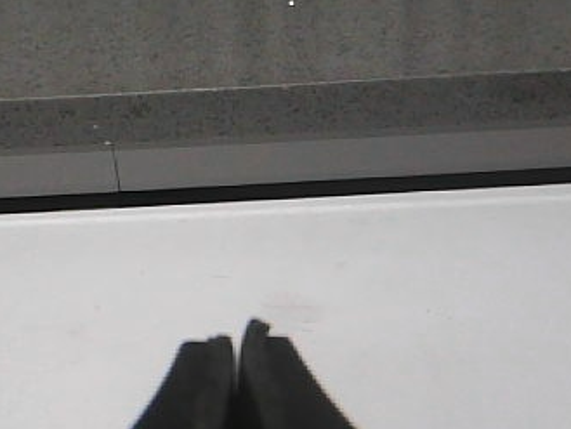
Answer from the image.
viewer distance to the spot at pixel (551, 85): 23.1 inches.
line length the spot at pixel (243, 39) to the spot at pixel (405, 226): 7.5 inches.
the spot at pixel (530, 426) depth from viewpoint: 17.8 inches.
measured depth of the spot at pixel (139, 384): 19.0 inches.
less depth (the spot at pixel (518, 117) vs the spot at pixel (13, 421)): The spot at pixel (13, 421).
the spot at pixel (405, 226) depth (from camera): 23.8 inches.
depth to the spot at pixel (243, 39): 25.5 inches.
